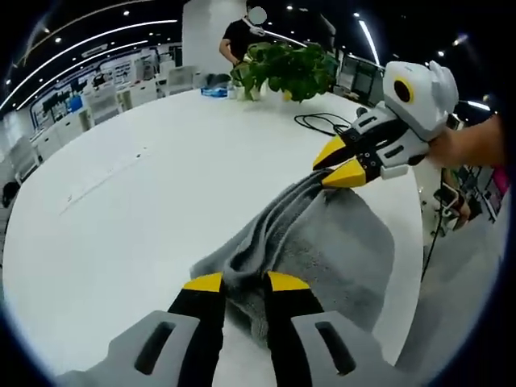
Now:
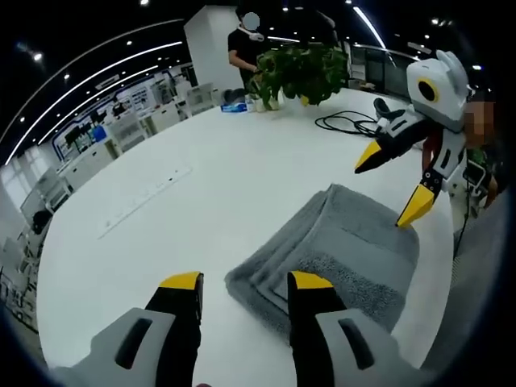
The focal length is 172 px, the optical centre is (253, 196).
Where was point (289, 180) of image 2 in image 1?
[261, 171]
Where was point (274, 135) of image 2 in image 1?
[250, 125]
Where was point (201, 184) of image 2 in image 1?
[169, 164]
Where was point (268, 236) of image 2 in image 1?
[235, 226]
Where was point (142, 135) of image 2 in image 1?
[117, 109]
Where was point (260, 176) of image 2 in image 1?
[231, 163]
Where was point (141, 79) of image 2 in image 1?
[128, 52]
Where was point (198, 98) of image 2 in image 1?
[179, 79]
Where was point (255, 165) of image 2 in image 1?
[227, 151]
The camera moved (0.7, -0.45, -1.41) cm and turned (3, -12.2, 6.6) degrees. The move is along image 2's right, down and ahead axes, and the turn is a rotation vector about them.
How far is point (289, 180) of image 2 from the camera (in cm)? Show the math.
In image 1: (261, 171)
Lens distortion: small
Corrected for the turn = (261, 171) rotated by (-3, 12.2, -6.6) degrees = (296, 177)
Disparity in x = 296 - 289 = 7 px, too small to triangulate
Estimated depth ≈ 31.9 cm
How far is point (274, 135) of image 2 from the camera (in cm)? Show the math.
In image 1: (250, 125)
Lens distortion: small
Corrected for the turn = (250, 125) rotated by (-3, 12.2, -6.6) degrees = (279, 133)
Disparity in x = 279 - 274 = 5 px, too small to triangulate
Estimated depth ≈ 48.0 cm
